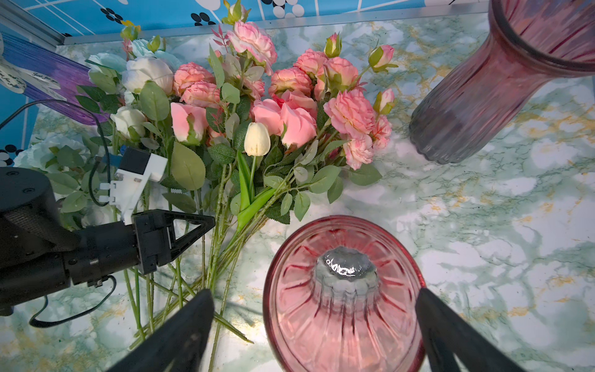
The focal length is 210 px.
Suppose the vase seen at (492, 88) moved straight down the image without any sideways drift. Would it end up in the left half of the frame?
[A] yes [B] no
B

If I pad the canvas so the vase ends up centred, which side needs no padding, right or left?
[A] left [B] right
A

